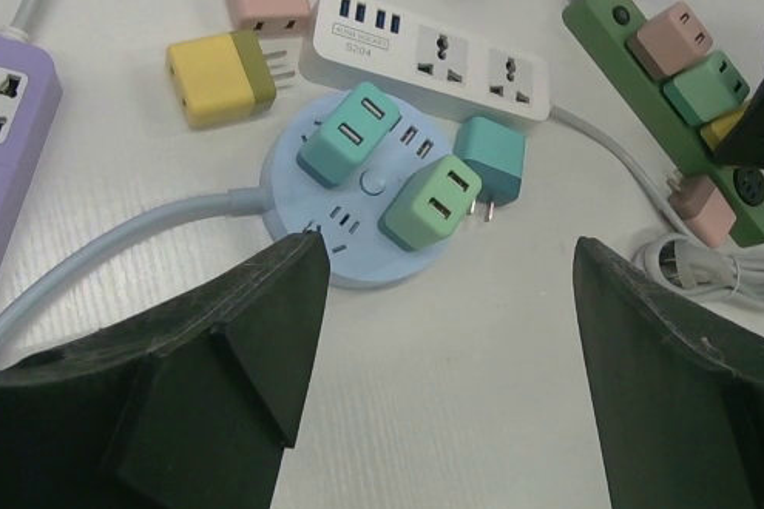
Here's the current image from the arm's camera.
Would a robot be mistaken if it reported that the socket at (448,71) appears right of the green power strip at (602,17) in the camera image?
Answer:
yes
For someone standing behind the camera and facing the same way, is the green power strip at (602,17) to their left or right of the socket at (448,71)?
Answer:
right
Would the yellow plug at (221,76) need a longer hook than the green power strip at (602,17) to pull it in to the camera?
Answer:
no
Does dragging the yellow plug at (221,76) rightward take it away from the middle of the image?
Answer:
no
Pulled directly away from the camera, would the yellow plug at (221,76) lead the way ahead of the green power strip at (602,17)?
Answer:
no
